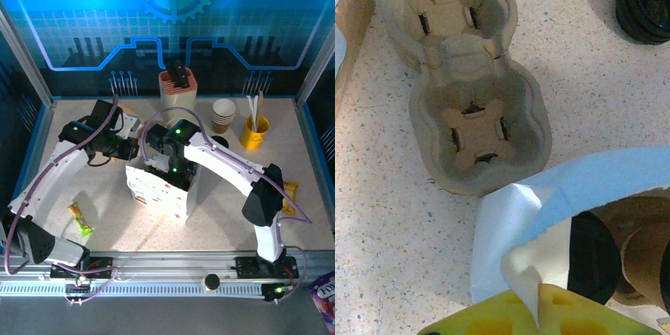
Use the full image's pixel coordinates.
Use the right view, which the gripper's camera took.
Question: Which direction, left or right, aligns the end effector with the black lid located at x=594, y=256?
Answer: Right

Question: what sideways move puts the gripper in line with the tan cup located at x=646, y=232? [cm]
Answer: Right: 9.1 centimetres

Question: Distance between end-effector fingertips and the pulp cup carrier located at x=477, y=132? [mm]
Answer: ~215 millimetres

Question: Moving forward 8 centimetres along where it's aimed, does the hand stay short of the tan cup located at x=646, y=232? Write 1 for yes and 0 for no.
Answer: 1

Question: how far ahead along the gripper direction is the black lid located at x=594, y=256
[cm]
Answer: ~11.4 centimetres

